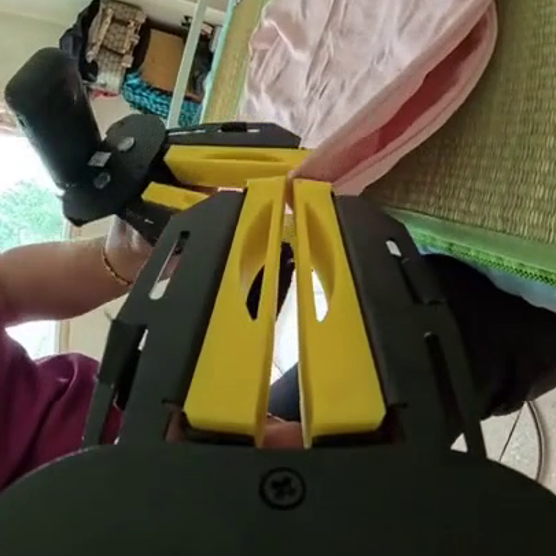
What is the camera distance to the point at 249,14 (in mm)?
889

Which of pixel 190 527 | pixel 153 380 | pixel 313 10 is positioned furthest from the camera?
pixel 313 10

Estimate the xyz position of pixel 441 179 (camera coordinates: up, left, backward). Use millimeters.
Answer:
(76, -132, -288)

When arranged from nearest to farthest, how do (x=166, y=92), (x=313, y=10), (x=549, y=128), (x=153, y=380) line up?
(x=153, y=380) → (x=549, y=128) → (x=313, y=10) → (x=166, y=92)

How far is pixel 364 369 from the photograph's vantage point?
7.3 centimetres

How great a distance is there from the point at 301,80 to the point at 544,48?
0.404m

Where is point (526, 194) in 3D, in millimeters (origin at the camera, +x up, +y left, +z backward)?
(48, -163, -218)

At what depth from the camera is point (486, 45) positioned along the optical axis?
22.3cm

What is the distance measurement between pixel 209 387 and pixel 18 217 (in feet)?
13.066

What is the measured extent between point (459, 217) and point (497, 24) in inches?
6.38

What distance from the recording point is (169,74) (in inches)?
96.84

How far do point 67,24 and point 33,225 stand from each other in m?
1.871

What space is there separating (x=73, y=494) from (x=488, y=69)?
334mm

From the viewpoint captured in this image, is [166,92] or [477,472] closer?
[477,472]

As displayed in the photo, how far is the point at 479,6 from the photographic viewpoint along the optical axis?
0.722 ft

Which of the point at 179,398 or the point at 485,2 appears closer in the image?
the point at 179,398

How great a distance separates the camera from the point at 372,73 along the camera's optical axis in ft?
1.220

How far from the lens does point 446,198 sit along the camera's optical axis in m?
0.282

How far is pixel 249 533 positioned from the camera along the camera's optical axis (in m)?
0.049

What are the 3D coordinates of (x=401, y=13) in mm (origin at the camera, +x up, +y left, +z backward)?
(267, -129, -322)

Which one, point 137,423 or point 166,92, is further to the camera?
point 166,92

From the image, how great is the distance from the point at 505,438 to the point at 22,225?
3.896m

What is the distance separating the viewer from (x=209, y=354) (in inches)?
2.94
